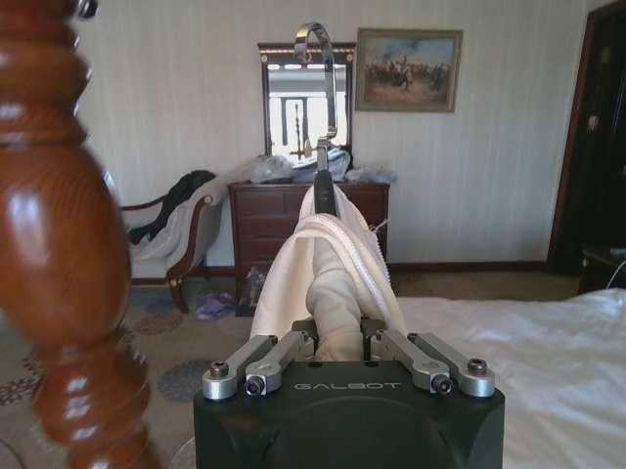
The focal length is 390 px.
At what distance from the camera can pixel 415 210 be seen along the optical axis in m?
3.390

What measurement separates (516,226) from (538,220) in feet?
0.644

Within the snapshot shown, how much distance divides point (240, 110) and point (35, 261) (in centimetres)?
313.5

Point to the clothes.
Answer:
(333, 275)

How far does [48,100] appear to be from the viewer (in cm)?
21.9

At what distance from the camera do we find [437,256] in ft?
11.511

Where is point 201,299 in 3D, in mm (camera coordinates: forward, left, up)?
(2824, 832, -442)

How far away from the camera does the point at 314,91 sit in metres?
3.064

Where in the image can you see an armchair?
(177, 235)

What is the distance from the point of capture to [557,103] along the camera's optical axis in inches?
124.57

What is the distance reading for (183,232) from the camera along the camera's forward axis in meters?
2.650

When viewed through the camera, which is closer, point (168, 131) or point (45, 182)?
point (45, 182)

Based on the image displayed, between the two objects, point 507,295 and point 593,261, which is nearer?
point 593,261

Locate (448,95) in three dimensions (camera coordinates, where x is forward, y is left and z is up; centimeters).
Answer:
(312.9, -108.5, 117.7)

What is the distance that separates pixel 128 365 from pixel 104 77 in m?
3.458

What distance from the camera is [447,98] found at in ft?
10.288

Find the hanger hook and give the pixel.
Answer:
(330, 78)

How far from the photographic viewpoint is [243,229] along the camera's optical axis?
9.515 ft

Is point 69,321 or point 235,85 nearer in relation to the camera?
point 69,321

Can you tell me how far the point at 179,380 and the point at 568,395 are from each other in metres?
1.766
